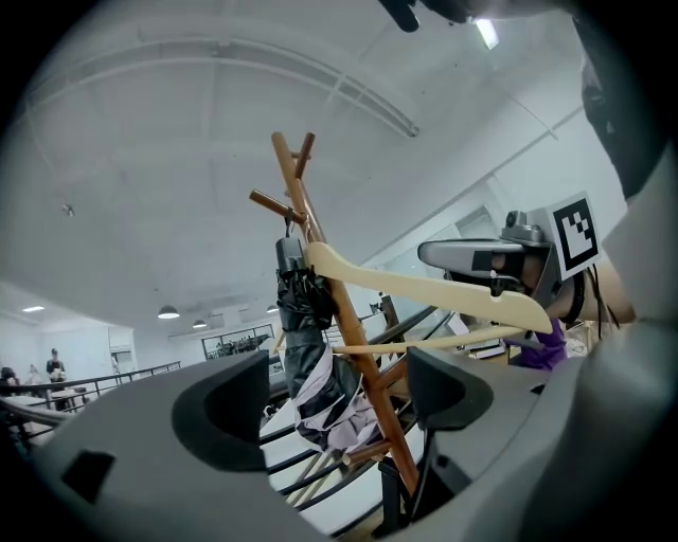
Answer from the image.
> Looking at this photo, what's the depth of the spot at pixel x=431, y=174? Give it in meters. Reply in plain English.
Depth: 2.13 m.
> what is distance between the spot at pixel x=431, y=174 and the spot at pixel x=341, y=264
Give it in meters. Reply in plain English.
I get 2.91 m.
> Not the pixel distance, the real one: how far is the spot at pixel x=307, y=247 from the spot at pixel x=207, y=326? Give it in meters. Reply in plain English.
I'd say 7.04 m.
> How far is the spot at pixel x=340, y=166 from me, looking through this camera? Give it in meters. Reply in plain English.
About 2.57 m from the camera.
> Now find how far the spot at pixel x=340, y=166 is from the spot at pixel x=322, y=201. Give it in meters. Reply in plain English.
That's roughly 0.90 m.
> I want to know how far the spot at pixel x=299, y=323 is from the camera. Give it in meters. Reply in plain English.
It's roughly 0.18 m from the lens.
